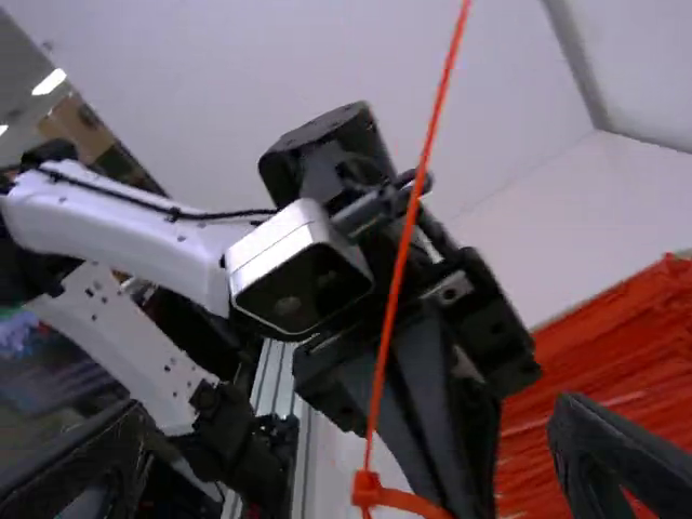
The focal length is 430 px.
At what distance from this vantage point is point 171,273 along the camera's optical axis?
299 mm

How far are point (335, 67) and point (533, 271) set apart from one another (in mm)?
487

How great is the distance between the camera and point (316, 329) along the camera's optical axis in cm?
17.1

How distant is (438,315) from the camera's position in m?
0.170

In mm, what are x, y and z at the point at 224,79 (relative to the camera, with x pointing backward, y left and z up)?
(-757, 221, 332)

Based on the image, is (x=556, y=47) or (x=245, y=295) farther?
(x=556, y=47)

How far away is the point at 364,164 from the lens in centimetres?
18.7

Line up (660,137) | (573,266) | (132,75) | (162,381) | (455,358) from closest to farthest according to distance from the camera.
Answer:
(455,358) < (162,381) < (573,266) < (660,137) < (132,75)

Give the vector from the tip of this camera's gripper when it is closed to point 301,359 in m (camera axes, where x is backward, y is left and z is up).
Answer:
(-0.104, 0.022, -0.010)

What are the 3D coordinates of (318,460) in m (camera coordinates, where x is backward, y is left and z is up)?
(-0.571, 0.039, -0.264)

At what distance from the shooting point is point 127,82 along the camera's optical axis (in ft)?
2.473

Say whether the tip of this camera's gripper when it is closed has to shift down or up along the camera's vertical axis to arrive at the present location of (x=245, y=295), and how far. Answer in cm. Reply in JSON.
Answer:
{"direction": "up", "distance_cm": 2.4}

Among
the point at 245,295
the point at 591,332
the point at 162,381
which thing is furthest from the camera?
the point at 591,332

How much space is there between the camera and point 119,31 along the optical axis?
0.720 metres

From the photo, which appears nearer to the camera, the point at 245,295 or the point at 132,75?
the point at 245,295

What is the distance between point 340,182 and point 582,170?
72.2cm

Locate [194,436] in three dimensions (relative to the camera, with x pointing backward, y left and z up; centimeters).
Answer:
(-43.9, 16.0, -17.9)

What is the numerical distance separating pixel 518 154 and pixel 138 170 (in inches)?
96.79

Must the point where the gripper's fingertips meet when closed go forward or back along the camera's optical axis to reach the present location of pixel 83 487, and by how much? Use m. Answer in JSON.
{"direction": "back", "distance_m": 0.021}

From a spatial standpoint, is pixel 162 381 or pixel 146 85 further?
pixel 146 85

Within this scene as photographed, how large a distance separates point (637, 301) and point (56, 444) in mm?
528

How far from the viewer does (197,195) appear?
846 millimetres

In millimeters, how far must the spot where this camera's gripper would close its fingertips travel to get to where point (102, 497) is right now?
51

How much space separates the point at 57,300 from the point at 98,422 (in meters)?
0.342

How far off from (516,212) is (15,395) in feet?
4.106

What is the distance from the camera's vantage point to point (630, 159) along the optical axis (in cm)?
68.0

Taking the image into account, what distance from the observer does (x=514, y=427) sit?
1.421 feet
